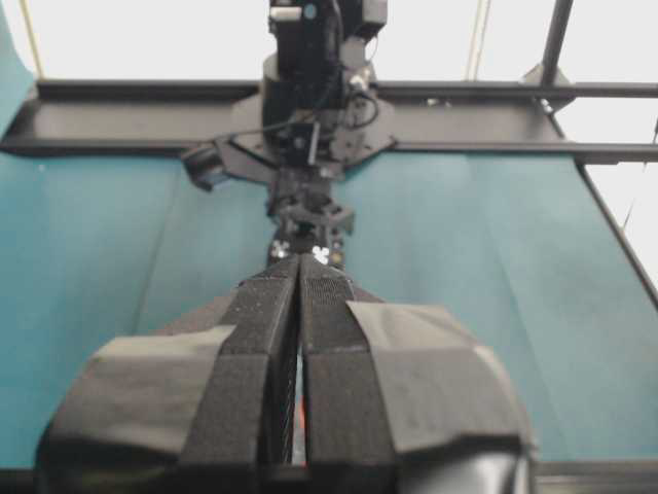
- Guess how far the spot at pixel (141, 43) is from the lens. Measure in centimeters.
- 145.8 cm.
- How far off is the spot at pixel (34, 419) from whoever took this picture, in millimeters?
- 476 mm.
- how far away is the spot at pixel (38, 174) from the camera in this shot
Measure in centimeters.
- 75.4 cm.
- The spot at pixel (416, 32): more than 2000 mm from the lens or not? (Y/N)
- N.
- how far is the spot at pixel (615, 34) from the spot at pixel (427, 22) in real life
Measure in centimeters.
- 40.1 cm.
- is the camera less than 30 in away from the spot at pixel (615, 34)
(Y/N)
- N.
